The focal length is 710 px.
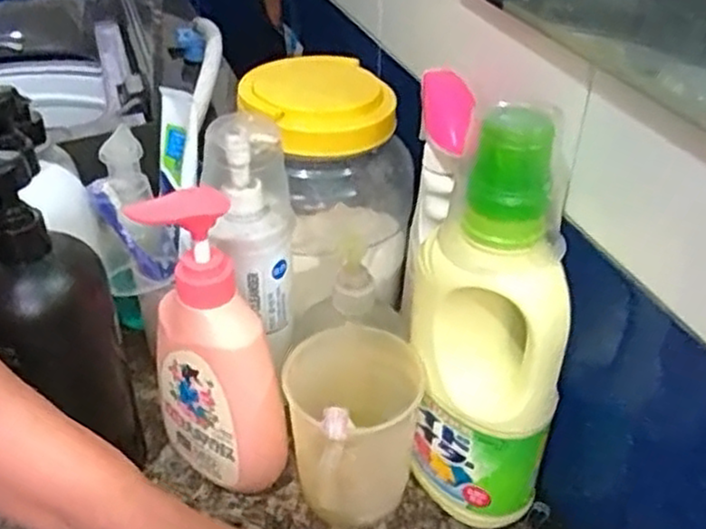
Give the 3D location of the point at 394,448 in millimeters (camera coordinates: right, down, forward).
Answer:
(26, 113, 429)

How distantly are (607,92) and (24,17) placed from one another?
962mm

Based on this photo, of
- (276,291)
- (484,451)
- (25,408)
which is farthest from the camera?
(276,291)

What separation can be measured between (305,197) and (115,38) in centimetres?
57.9

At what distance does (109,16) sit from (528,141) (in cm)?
78.9

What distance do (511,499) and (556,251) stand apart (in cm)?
16.7

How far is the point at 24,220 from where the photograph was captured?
0.394m

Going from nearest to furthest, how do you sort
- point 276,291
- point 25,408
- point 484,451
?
1. point 25,408
2. point 484,451
3. point 276,291

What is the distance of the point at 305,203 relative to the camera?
1.735 ft

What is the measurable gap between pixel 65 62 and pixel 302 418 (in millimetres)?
776

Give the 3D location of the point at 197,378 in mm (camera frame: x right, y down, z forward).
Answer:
(-98, 72, 444)

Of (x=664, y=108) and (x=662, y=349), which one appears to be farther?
(x=662, y=349)

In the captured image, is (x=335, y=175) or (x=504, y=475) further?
(x=335, y=175)

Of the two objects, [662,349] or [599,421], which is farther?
[599,421]

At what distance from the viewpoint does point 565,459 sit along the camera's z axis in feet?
1.459

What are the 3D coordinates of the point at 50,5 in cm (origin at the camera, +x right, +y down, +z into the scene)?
(-43.8, -37.2, 104.7)

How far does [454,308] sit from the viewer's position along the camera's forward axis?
41.3cm

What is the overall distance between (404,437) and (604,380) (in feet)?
0.394

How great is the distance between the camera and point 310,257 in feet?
2.175

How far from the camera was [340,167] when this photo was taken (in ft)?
1.740

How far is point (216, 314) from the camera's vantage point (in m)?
0.426

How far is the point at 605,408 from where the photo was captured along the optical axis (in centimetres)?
41.0

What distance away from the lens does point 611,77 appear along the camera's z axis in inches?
13.70
